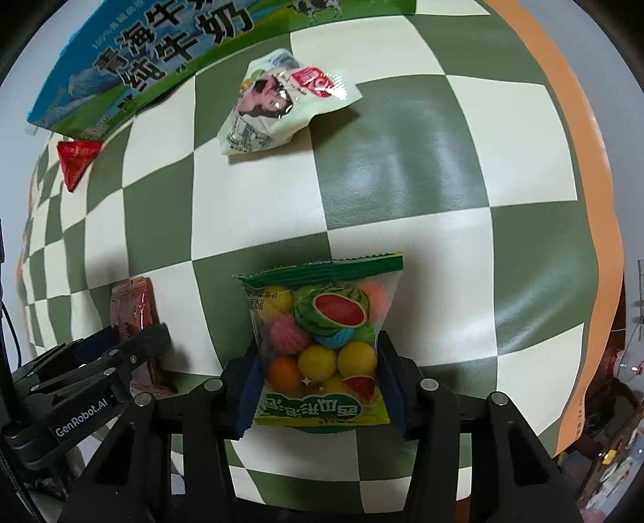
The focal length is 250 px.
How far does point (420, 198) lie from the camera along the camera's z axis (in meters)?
0.102

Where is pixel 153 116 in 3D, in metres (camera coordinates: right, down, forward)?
(-0.135, -0.127, 0.141)

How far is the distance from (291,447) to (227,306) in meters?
0.097

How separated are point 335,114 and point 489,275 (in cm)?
10.9

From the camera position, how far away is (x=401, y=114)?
9.9cm

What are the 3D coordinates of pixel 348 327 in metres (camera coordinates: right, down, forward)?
(0.012, 0.022, 0.093)

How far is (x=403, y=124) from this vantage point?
3.92 inches

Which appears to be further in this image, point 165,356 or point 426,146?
point 165,356

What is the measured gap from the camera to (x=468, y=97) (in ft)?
0.293

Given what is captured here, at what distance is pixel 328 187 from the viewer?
0.113 m

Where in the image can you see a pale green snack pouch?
[282,105]

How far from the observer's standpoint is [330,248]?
116 mm

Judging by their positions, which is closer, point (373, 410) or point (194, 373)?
point (373, 410)

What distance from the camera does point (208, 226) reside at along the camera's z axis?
127mm

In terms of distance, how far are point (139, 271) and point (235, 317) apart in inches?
3.45

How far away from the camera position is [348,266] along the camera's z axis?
0.303 feet

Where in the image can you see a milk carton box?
(133,68)

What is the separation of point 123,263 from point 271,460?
17.8 cm
